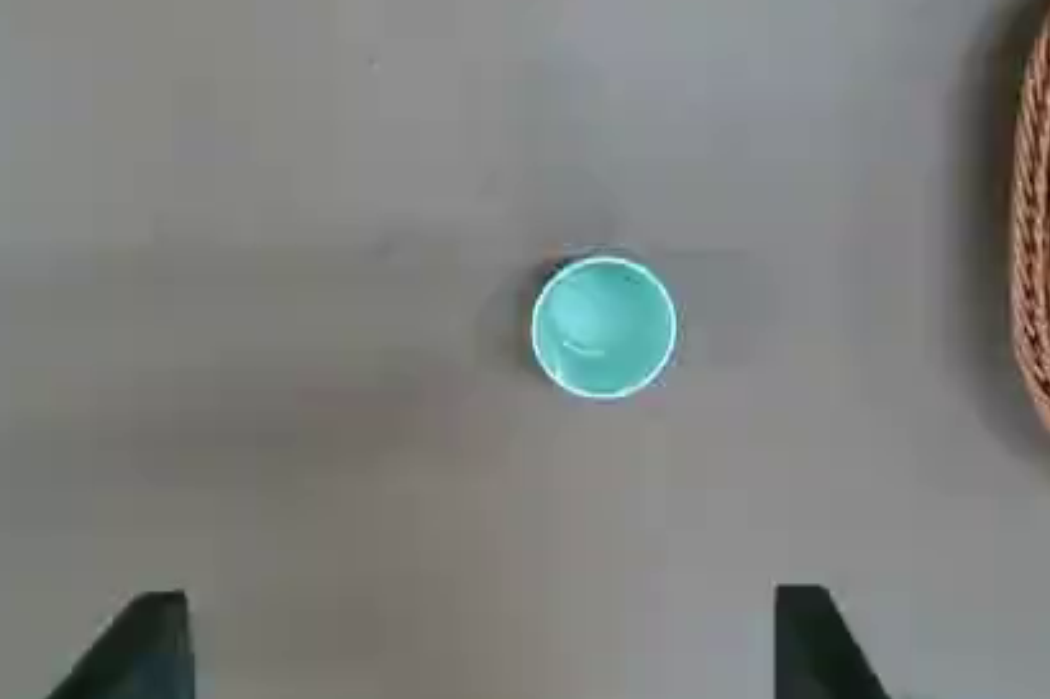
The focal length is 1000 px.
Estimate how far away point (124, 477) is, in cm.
61.7
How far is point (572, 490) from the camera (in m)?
0.627
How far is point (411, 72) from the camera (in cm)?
59.3
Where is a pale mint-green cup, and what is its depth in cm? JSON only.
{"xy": [603, 318], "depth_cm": 58.8}
